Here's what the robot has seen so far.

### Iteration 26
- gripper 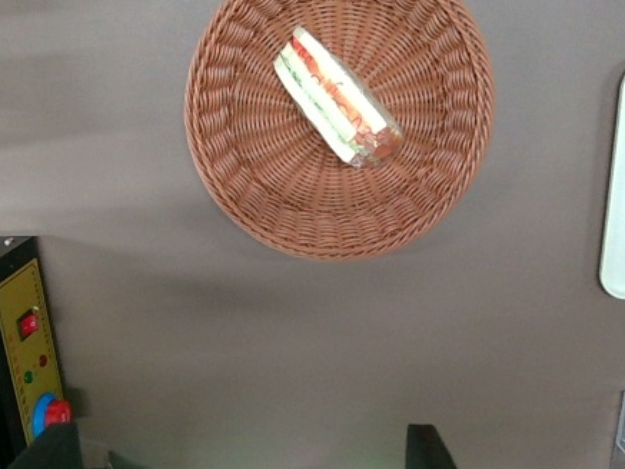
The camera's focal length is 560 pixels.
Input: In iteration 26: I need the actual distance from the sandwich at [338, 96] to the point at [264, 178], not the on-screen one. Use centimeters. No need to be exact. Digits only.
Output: 14

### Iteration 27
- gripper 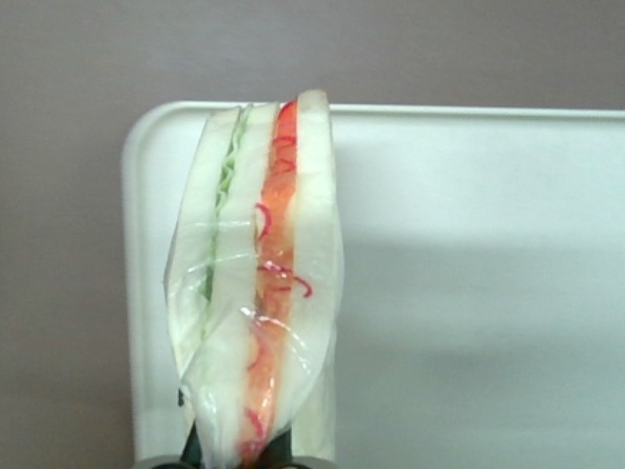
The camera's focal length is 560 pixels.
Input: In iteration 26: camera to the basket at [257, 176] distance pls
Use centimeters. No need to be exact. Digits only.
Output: 59
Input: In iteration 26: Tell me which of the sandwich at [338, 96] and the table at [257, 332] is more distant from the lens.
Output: table
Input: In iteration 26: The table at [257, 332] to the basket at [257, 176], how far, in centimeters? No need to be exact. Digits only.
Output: 19
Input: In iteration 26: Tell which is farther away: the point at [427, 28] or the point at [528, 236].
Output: point at [528, 236]
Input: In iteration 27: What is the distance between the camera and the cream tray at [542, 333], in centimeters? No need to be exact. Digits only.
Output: 32
